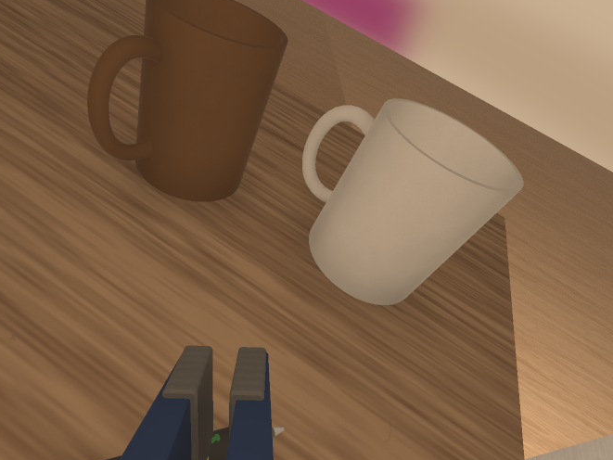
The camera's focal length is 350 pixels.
The along-axis distance from the fingertips to the mug at <402, 198> works out to 11 centimetres.
Pointing the fingers straight at the mug at <402, 198> calls for a shift of 8 centimetres to the right and 4 centimetres up.
The lateral move that lines the hand up with the mug at <192, 92> is 3 centimetres to the left.
To reach the surface at <219, 48>, the hand has to go left.
Aligning the TCP with the surface at <210, 291> requires a shift to the left.
The mug at <192, 92> lies ahead of the gripper tips, along the gripper axis, by 13 centimetres.
